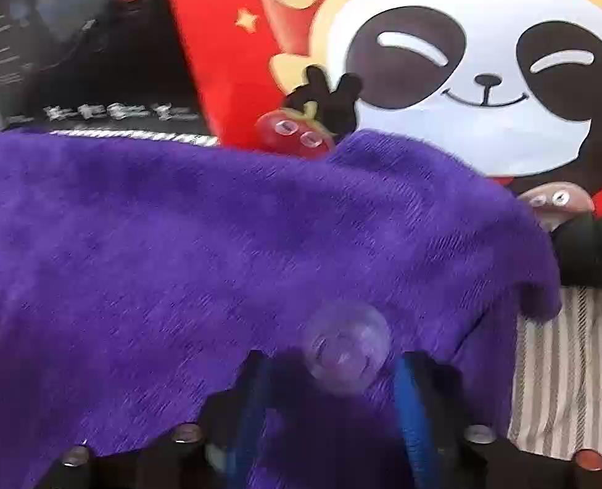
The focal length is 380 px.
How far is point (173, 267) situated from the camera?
149 millimetres

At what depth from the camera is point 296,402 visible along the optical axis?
0.392ft

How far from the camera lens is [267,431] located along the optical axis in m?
0.12

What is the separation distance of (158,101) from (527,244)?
0.18m

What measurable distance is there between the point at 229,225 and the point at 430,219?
75 mm

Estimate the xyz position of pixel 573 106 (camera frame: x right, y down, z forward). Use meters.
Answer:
(0.089, -0.048, 0.097)

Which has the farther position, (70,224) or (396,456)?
(70,224)

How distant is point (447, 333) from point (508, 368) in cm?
2.5

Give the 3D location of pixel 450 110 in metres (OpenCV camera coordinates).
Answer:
(0.049, -0.046, 0.115)

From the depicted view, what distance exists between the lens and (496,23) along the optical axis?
86 millimetres

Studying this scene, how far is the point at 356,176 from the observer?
0.408 feet

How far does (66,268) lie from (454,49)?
0.18 meters

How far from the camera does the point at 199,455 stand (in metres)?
0.07

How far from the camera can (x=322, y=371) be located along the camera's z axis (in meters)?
0.12

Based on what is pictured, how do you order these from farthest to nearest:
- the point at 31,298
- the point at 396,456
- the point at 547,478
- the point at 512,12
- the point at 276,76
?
the point at 31,298 > the point at 276,76 > the point at 396,456 > the point at 512,12 > the point at 547,478

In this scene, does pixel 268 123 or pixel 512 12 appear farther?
pixel 268 123

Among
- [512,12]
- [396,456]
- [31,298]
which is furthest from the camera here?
[31,298]

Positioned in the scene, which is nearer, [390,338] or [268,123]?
[390,338]

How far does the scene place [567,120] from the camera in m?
0.10

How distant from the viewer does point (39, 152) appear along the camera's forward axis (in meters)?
0.16

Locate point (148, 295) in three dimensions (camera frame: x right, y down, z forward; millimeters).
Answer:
(-62, 20, 145)

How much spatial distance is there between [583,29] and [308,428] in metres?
0.15

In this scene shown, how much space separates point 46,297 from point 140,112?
0.11 metres
